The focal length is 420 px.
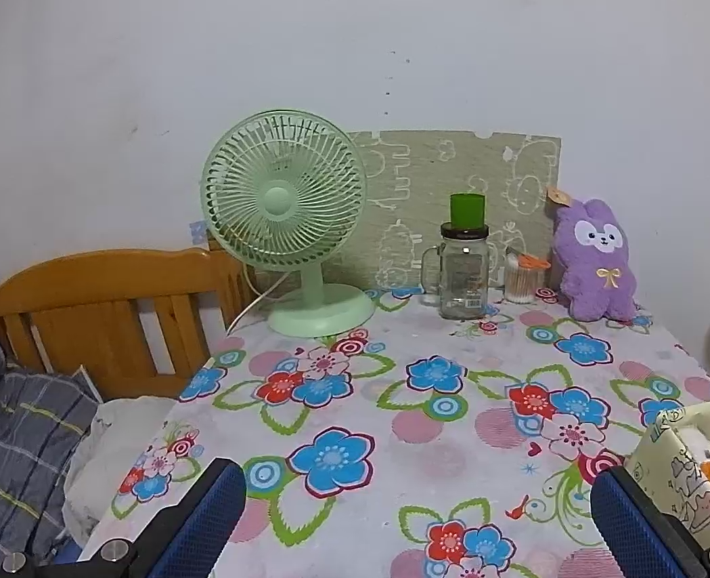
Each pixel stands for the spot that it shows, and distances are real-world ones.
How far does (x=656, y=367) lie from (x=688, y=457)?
0.317 metres

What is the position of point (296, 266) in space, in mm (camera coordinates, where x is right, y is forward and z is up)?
(-80, 567, 31)

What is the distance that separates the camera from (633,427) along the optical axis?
1.141ft

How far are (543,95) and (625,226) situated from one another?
291mm

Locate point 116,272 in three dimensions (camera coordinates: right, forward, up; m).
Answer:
(-0.509, 0.782, 0.051)

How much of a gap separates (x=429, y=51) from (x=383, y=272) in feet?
1.336

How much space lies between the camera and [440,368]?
50.1 centimetres

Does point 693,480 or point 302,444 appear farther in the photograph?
point 302,444

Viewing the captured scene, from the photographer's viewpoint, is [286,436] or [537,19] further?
[537,19]

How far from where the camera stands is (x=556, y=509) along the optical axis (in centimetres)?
27.8

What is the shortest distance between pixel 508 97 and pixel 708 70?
0.453 metres

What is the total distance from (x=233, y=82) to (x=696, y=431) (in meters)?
0.806

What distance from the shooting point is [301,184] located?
1.618 ft

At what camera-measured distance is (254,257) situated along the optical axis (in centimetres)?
54.9

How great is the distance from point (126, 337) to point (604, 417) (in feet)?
3.025

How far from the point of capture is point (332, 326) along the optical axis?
0.618 metres

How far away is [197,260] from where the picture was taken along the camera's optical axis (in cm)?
75.0

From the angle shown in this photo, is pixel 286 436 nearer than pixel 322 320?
Yes

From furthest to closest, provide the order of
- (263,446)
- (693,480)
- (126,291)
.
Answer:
1. (126,291)
2. (263,446)
3. (693,480)

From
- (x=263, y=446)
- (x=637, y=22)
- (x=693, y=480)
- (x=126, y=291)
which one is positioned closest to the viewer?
(x=693, y=480)

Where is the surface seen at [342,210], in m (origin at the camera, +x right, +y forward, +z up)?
(-0.018, 0.524, 0.100)

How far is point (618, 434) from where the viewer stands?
345mm

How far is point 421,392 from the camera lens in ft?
1.502
